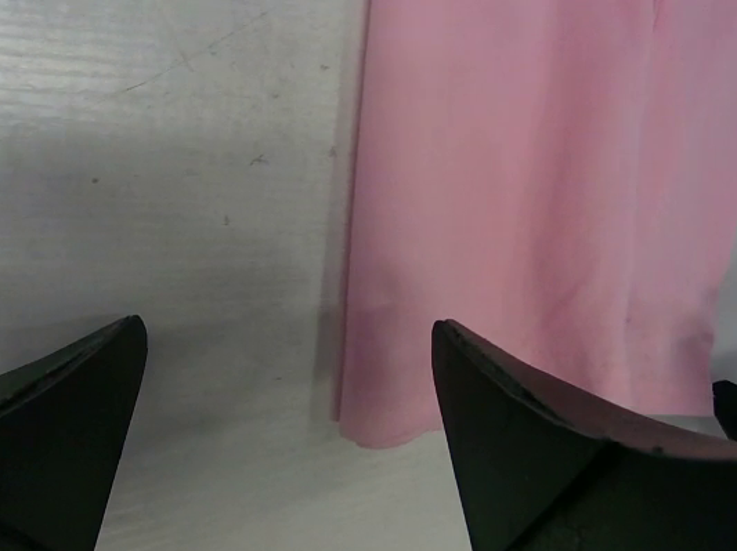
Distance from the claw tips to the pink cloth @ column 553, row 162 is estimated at 5.0 inches.
